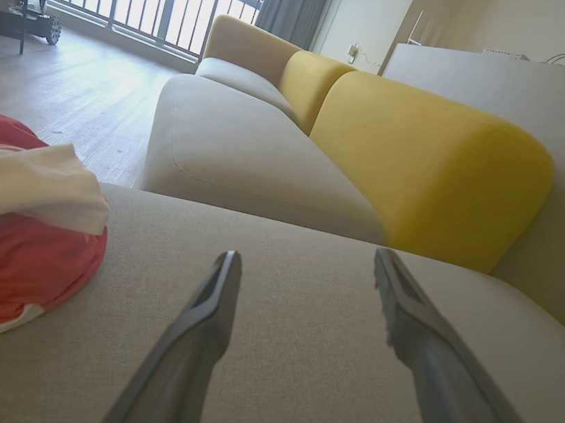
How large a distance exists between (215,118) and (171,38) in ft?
8.857

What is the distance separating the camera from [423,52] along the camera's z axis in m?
1.465

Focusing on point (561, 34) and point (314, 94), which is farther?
point (314, 94)

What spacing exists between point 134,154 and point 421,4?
61.23 inches

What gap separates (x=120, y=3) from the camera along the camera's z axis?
2.932 m

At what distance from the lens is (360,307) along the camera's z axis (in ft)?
1.298

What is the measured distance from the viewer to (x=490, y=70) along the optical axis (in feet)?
3.549

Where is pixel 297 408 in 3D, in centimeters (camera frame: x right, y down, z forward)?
(1.2, 15.3, 26.1)

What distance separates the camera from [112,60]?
8.070 ft

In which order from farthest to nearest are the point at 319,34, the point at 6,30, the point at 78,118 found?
1. the point at 319,34
2. the point at 6,30
3. the point at 78,118

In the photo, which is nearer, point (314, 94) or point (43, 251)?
point (43, 251)

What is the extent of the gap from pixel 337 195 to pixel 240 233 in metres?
0.415

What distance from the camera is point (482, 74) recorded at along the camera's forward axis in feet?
3.635

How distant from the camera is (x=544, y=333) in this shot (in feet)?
1.671

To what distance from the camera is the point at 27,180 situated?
0.734 feet

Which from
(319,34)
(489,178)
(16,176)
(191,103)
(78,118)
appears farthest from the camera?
(319,34)

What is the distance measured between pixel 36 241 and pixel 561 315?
3.095 ft

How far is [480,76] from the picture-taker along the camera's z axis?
3.640 feet

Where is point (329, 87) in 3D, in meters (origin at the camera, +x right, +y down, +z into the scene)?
(0.231, -0.616, 1.639)

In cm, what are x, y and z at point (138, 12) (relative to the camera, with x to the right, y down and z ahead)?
(-127.9, -177.5, 298.4)

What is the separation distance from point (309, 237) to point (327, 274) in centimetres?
8.3

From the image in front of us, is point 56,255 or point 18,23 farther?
point 18,23

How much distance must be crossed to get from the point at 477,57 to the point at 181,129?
3.550ft
